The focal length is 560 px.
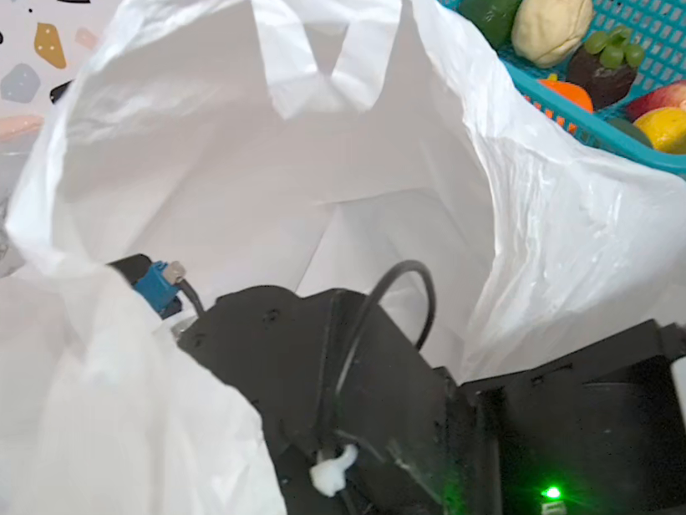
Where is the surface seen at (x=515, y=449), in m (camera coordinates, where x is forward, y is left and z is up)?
(0.177, -0.054, -0.058)

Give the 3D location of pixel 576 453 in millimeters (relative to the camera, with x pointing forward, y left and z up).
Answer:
(160, -67, -54)

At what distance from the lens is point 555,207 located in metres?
0.205

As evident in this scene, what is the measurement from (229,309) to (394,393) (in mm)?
55

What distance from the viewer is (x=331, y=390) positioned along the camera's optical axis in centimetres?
12.4

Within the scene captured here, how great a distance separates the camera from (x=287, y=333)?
144mm

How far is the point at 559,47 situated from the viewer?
625 mm

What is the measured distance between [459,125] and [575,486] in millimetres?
115

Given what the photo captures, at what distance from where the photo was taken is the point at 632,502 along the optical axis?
14.3 cm

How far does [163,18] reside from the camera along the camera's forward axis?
0.563 feet

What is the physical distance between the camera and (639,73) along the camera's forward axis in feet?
2.061

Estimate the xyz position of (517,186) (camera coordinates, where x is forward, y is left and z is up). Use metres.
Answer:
(0.201, -0.057, 0.020)

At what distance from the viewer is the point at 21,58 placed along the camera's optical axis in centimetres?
55.4

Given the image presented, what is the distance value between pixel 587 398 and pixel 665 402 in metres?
0.020

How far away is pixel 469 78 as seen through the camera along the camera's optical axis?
0.193 meters
